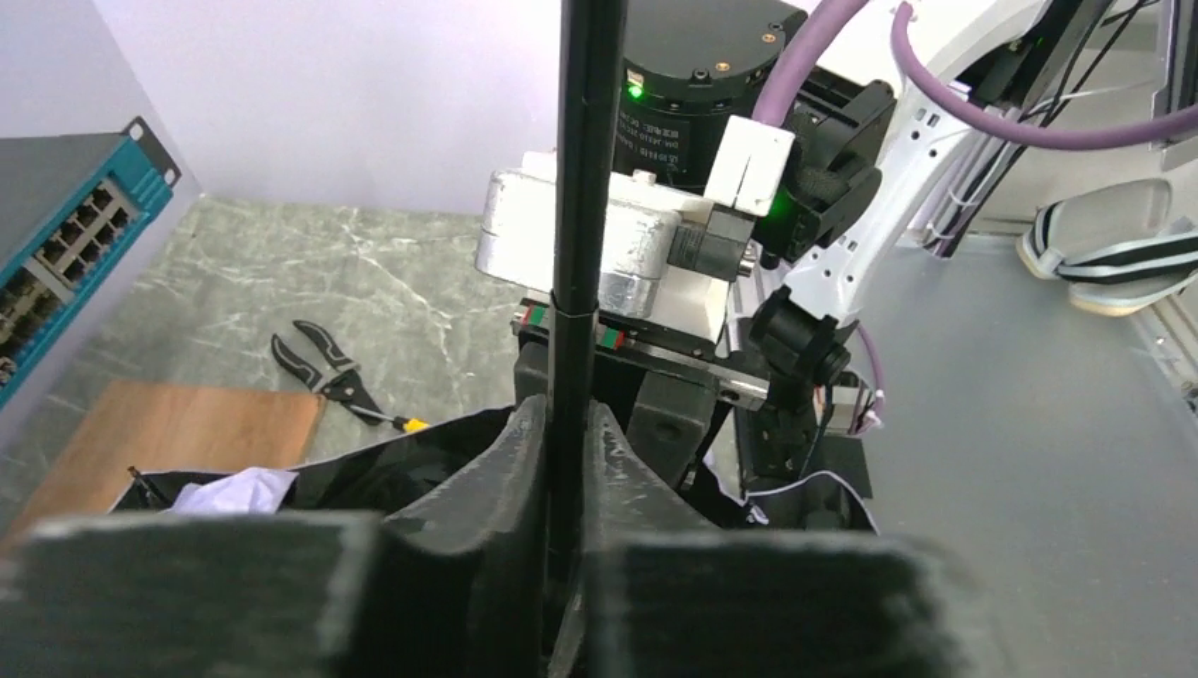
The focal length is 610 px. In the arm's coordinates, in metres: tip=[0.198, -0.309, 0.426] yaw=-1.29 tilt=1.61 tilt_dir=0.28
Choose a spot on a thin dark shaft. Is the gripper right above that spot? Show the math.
Thin dark shaft: pixel (575, 302)
Spot straight below the gripper: below the picture
Gap right in the picture: about 0.002 m
Gap up in the picture: about -0.018 m (measured parallel to the ground, though from here the point appears above the landing spot)
Picture right, in the arm's axes = (cos(yaw), sin(yaw)) = (cos(-1.29), sin(-1.29)) = (0.277, -0.961)
Picture up, in the arm's axes = (-sin(yaw), cos(yaw)) = (0.961, 0.277)
Move = gap right * picture right + gap up * picture up = 0.002 * (0.277, -0.961) + (-0.018) * (0.961, 0.277) = (-0.017, -0.007) m
New position = tip + move = (0.198, -0.309) + (-0.017, -0.007) = (0.181, -0.316) m
Distance to move = sqrt((-0.017)^2 + (-0.007)^2) = 0.018 m
Lined up (within 0.02 m)? 0.018 < 0.02, so yes
